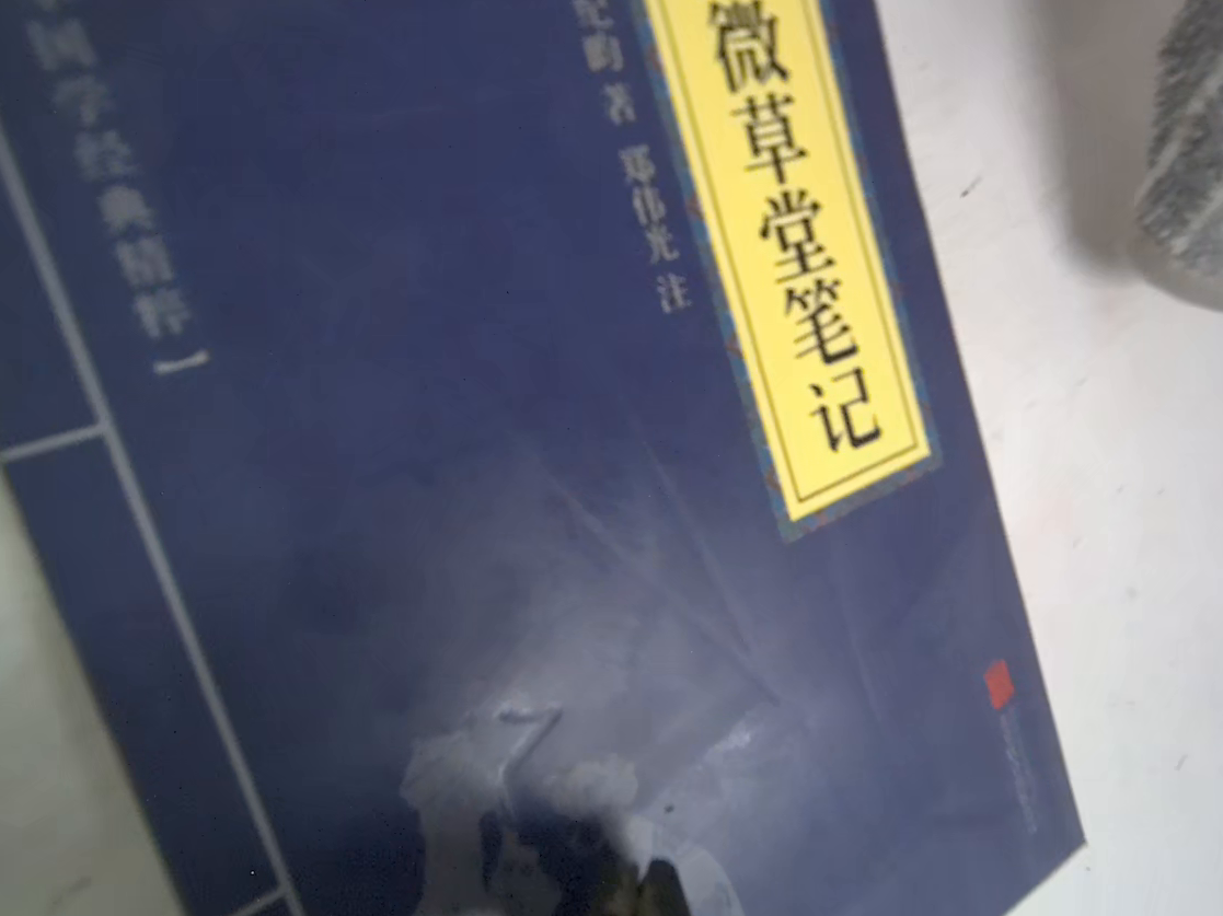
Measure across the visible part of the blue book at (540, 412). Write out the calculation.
Real size ≈ 13.9 cm
Endpoints: (32, 537), (947, 314)
Size in pixels = √((947 - 32)² + (537 - 314)²) = 942 px
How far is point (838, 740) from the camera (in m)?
0.124
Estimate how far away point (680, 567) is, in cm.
10.9
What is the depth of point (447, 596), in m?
0.093
